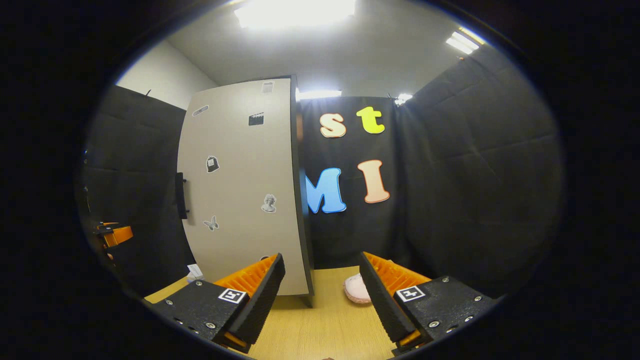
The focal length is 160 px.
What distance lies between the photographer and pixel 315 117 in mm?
1103

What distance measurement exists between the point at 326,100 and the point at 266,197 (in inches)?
44.65

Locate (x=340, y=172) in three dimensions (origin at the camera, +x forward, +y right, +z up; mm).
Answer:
(992, 121, 79)

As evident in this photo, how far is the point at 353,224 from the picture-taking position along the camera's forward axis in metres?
0.924

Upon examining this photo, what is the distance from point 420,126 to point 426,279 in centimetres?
109.1

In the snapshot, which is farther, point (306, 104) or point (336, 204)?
point (306, 104)

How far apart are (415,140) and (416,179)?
29.3cm

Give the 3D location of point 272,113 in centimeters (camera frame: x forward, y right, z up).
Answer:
(38.3, -13.3, 21.6)

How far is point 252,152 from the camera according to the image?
1.205 feet

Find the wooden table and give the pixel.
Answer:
(325, 324)

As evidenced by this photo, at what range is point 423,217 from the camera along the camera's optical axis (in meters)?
0.772

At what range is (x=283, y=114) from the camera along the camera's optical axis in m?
0.394

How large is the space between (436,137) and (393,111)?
0.534m

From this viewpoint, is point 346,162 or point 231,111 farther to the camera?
point 346,162

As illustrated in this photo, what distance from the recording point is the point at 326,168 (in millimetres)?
1002

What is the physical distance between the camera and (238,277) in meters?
0.089

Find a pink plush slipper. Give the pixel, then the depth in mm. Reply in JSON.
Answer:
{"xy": [356, 289], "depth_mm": 420}

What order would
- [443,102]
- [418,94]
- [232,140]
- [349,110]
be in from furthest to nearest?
[349,110]
[418,94]
[443,102]
[232,140]

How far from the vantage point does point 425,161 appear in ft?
2.658
